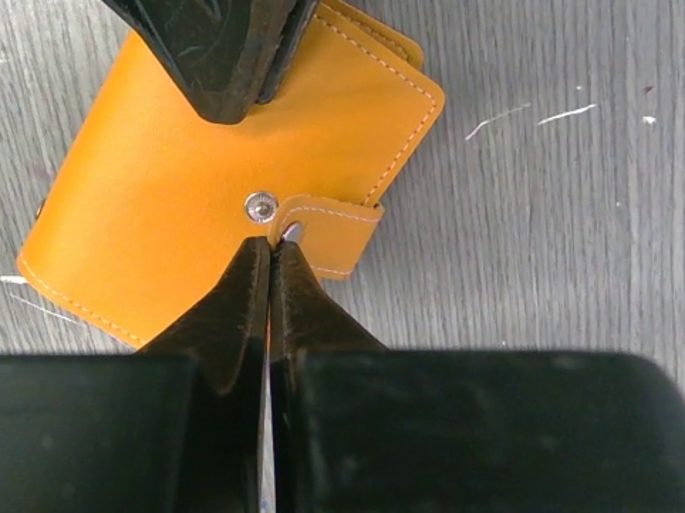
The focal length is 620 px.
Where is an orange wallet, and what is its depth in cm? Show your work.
Position in the image: (175, 185)
Endpoints: (98, 96), (365, 245)
Apparent size = √((365 - 98)² + (245 - 96)²) = 306 px
Actual size ≈ 7.9 cm
Distance = focal length · actual size / apparent size = 620 · 7.9 / 306 = 16.0 cm
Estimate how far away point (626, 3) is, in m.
0.169
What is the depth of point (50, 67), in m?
0.169
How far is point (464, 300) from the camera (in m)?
0.194
